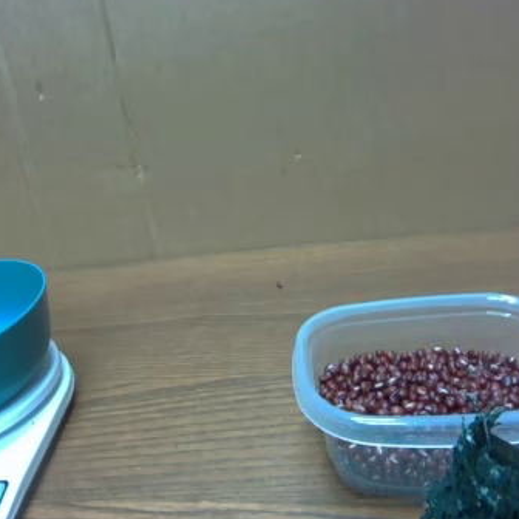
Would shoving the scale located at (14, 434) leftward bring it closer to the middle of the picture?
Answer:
no
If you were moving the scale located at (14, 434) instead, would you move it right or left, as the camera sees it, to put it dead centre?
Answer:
right
